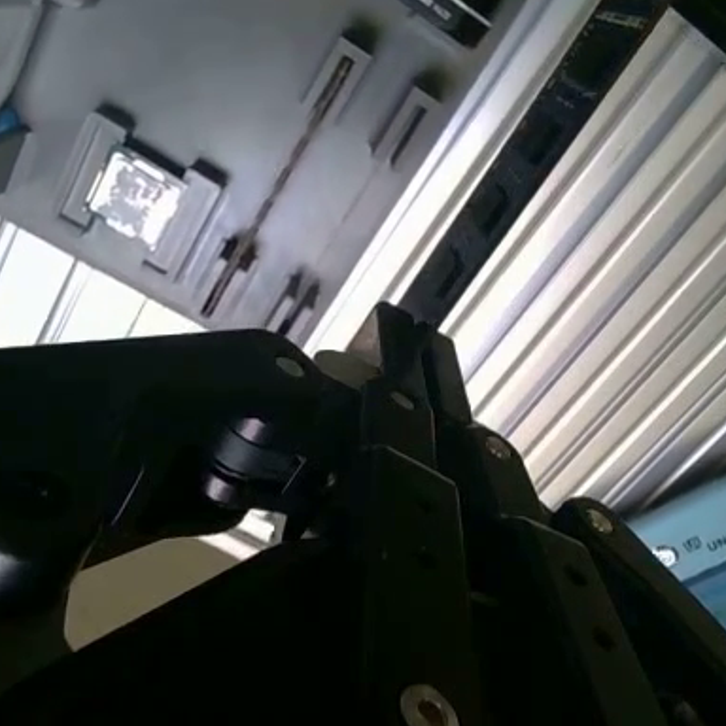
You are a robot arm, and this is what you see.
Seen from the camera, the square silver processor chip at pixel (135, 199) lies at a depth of 34.0 cm.
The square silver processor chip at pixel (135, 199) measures 3.7 cm across.
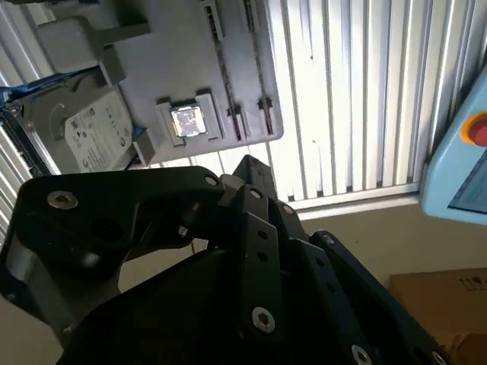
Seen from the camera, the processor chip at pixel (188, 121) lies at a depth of 34.1 cm.
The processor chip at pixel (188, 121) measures 3.5 cm across.
